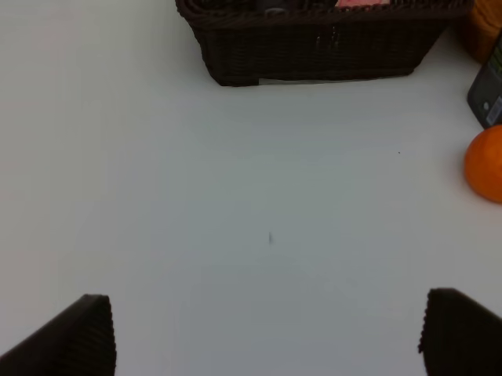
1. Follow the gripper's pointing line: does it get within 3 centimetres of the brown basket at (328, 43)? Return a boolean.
false
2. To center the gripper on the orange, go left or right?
right
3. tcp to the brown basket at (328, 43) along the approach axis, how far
41.3 centimetres
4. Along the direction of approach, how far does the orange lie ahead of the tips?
32.0 centimetres
